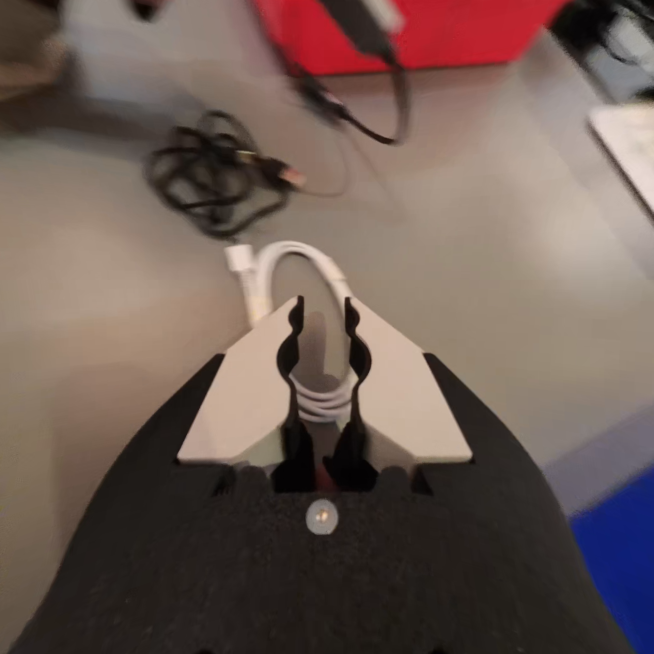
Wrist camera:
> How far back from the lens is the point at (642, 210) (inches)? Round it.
11 in.
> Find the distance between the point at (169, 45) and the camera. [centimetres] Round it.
23 cm.
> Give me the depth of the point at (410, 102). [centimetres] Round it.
26 cm.
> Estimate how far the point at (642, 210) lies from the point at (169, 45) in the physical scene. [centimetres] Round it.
46 cm.
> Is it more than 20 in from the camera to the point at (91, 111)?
No.
